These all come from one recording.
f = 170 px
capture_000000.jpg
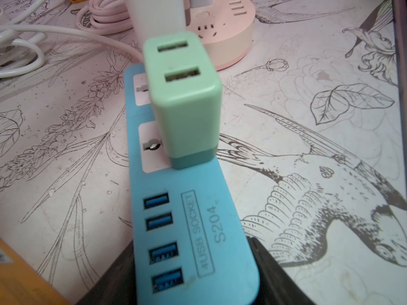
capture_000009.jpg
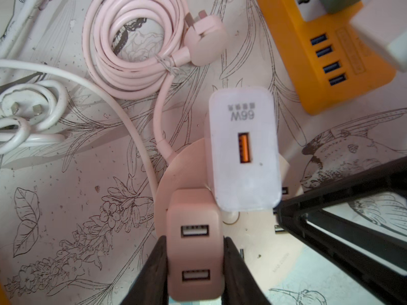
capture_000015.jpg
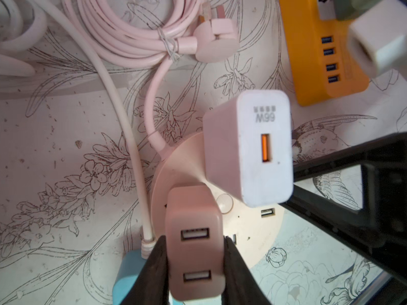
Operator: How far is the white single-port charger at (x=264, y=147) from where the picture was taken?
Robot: The scene depth at the white single-port charger at (x=264, y=147) is 7.8 cm.
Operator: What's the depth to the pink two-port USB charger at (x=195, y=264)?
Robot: The z-distance from the camera to the pink two-port USB charger at (x=195, y=264) is 7.6 cm.
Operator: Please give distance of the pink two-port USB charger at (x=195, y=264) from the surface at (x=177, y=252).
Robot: Between the pink two-port USB charger at (x=195, y=264) and the surface at (x=177, y=252), the distance is 1.0 cm.
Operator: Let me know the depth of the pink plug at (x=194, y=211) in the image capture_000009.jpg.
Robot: The pink plug at (x=194, y=211) in the image capture_000009.jpg has a depth from the camera of 7.9 cm.
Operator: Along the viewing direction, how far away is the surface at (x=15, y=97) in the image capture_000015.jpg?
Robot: The depth of the surface at (x=15, y=97) in the image capture_000015.jpg is 12.2 cm.
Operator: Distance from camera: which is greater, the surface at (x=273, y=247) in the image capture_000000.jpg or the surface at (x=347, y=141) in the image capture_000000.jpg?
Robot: Looking at the surface at (x=273, y=247) in the image capture_000000.jpg and the surface at (x=347, y=141) in the image capture_000000.jpg, the one further back is the surface at (x=347, y=141) in the image capture_000000.jpg.
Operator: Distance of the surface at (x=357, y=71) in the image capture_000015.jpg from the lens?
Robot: The z-distance from the camera to the surface at (x=357, y=71) in the image capture_000015.jpg is 15.2 cm.
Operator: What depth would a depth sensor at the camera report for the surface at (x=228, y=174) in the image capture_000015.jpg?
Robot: The depth of the surface at (x=228, y=174) in the image capture_000015.jpg is 8.7 cm.
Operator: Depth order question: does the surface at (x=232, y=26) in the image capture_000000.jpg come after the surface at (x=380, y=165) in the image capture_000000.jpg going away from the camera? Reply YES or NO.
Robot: YES
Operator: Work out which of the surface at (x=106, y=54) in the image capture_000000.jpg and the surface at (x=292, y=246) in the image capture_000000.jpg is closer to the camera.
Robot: Of the surface at (x=106, y=54) in the image capture_000000.jpg and the surface at (x=292, y=246) in the image capture_000000.jpg, the camera is closer to the surface at (x=292, y=246) in the image capture_000000.jpg.
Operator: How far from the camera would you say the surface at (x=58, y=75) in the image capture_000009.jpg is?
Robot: The camera is separated from the surface at (x=58, y=75) in the image capture_000009.jpg by 16.0 cm.
